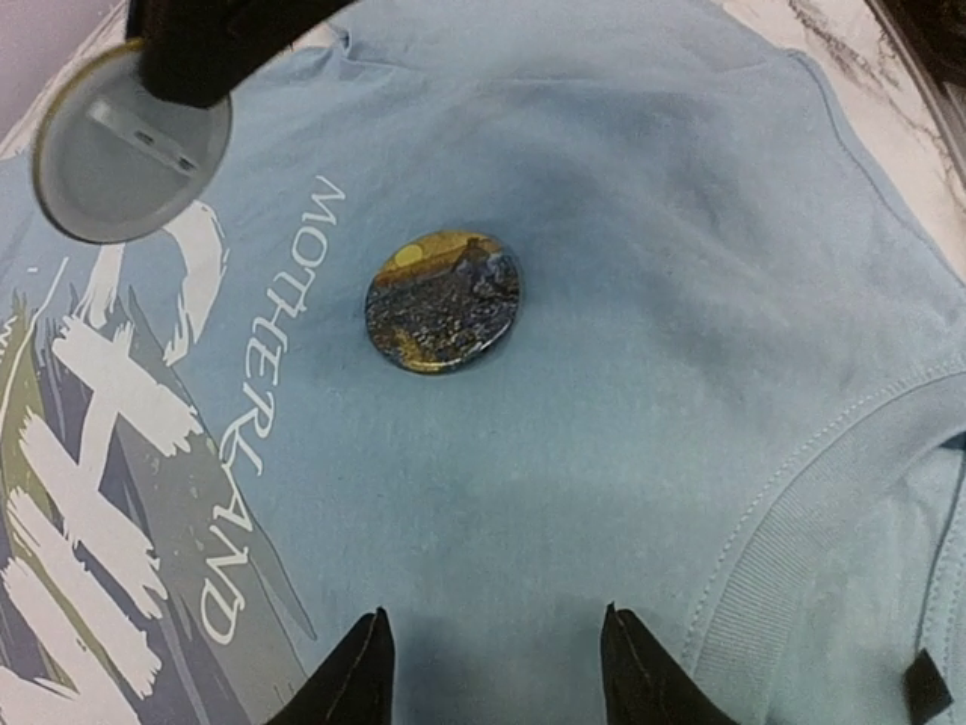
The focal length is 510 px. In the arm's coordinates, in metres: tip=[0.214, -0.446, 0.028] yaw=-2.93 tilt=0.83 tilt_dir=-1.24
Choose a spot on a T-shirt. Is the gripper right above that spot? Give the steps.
T-shirt: pixel (699, 437)
Where the gripper would land: (504, 631)
Error right in the image ~ 0.048 m
Error up in the image ~ 0.042 m
Image right, in the arm's axes = (cos(yaw), sin(yaw)) = (cos(-2.93), sin(-2.93)) = (-0.978, -0.210)
Image up, in the arm's axes = (-sin(yaw), cos(yaw)) = (0.210, -0.978)
Move = error right * image right + error up * image up = 0.048 * (-0.978, -0.210) + 0.042 * (0.210, -0.978) = (-0.038, -0.051) m
New position = tip + move = (0.214, -0.446) + (-0.038, -0.051) = (0.176, -0.497) m
Length of the move = sqrt((-0.038)**2 + (-0.051)**2) = 0.064 m
Lined up (within 0.02 m)? 0.064 >= 0.02, so no
